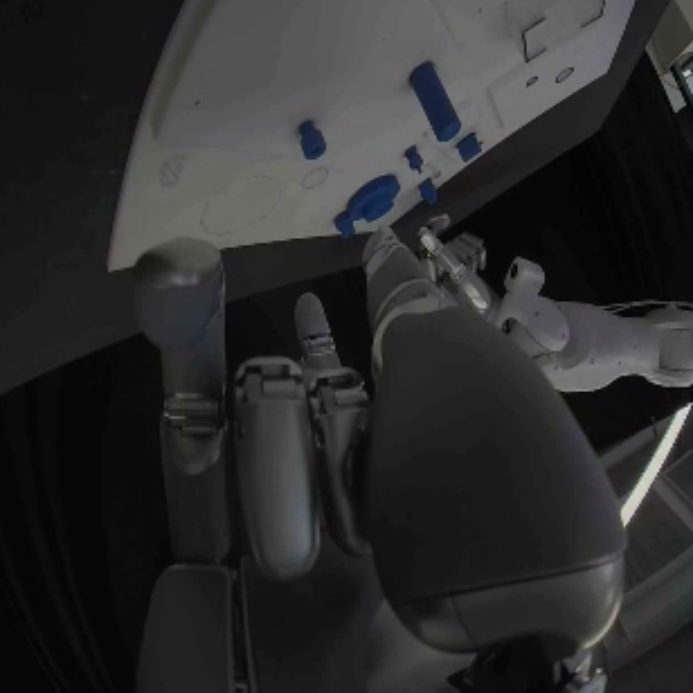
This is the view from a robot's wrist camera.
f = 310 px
**Question:** Nearer to camera: pixel <253, 50>, or pixel <408, 113>?
**Answer:** Pixel <253, 50>.

**Question:** Given 0.07 m, is pixel <183, 106> nearer the camera than that?
**Answer:** No.

**Question:** what is distance of pixel <498, 43> to the camera
(Unit: m)
**Answer:** 0.152 m.

**Question:** Report the depth value at pixel <349, 55>. (Unit: m)
**Answer:** 0.115 m.

**Question:** From where this photo was taken, how far away is pixel <563, 214>? (Unit: m)
**Answer:** 1.115 m.

**Question:** the depth at pixel <633, 205>? (Unit: m)
**Answer:** 0.956 m.

